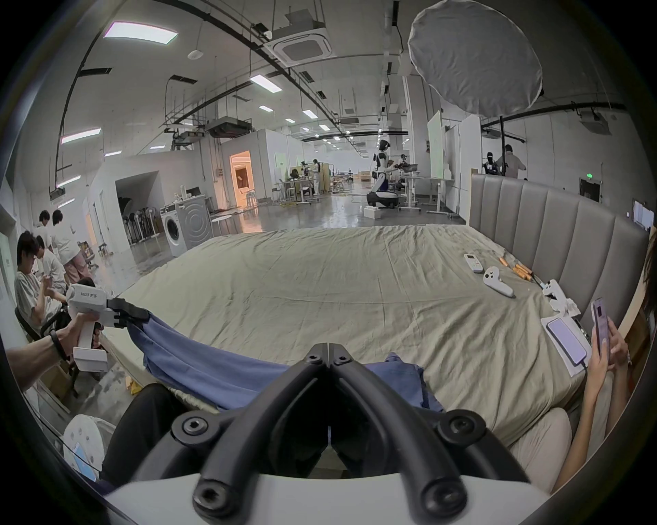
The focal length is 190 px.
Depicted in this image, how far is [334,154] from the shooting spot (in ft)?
22.070

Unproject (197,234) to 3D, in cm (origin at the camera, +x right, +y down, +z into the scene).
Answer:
(-198.2, -41.9, 249.7)

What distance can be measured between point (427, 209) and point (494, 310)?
161.41 inches

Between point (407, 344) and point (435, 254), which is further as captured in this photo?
point (435, 254)

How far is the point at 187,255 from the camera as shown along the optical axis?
1.081 metres

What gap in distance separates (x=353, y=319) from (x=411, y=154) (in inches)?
239.63

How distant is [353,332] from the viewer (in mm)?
425

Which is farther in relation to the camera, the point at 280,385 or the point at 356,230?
the point at 356,230

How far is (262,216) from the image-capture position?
489.1 centimetres

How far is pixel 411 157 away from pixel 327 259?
228.54 inches

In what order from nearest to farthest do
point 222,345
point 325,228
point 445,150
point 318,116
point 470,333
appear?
point 470,333, point 222,345, point 325,228, point 445,150, point 318,116

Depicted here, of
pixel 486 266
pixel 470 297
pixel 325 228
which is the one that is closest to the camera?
pixel 470 297

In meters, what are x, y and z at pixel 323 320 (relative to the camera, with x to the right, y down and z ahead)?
(-0.014, 0.144, 0.470)

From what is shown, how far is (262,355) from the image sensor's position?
37.5cm

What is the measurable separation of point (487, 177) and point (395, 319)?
0.985 meters

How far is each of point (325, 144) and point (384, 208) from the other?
4471 mm

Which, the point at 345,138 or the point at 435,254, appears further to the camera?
the point at 345,138

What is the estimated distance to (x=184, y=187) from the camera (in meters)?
2.195

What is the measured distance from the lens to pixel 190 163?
579.9cm

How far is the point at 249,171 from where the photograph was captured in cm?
684.3

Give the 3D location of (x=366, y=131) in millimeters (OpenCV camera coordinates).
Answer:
(1455, -5035, 6287)

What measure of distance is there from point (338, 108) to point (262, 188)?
4480 mm

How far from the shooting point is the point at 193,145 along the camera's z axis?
567.3cm
